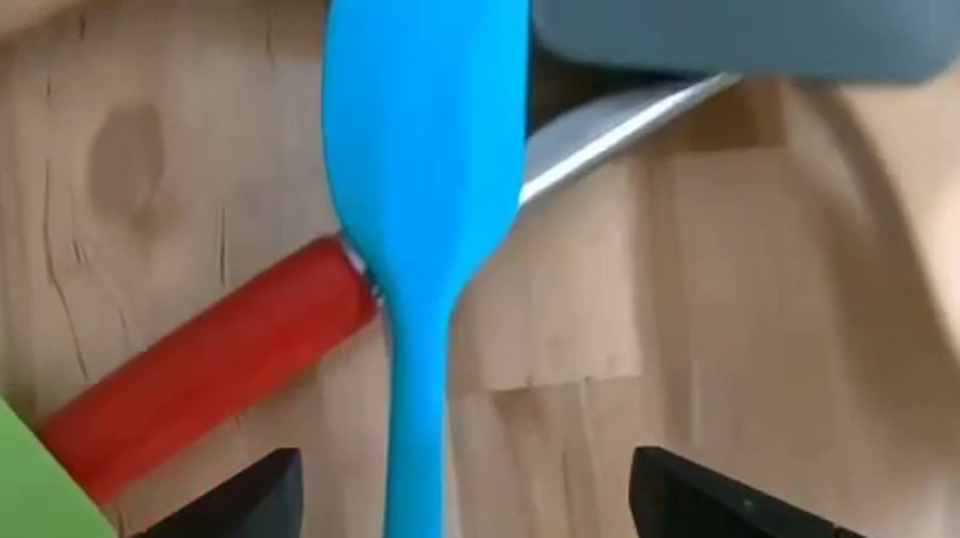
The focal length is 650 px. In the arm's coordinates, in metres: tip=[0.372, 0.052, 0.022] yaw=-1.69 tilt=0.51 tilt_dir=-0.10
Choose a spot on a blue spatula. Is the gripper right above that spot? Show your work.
Blue spatula: at (420, 239)
Where the gripper would land: (467, 469)
Error right in the image ≈ -0.010 m
Error up in the image ≈ 0.043 m
Image right, in the arm's axes = (cos(yaw), sin(yaw)) = (cos(-1.69), sin(-1.69)) = (-0.119, -0.993)
Image up, in the arm's axes = (-sin(yaw), cos(yaw)) = (0.993, -0.119)
Move = error right × image right + error up × image up = -0.010 × (-0.119, -0.993) + 0.043 × (0.993, -0.119) = (0.044, 0.005) m
New position = tip + move = (0.372, 0.052) + (0.044, 0.005) = (0.416, 0.057) m
Length of the move = √(0.044² + 0.005²) = 0.044 m
Lined up (within 0.02 m)? 0.044 ≥ 0.02, so no
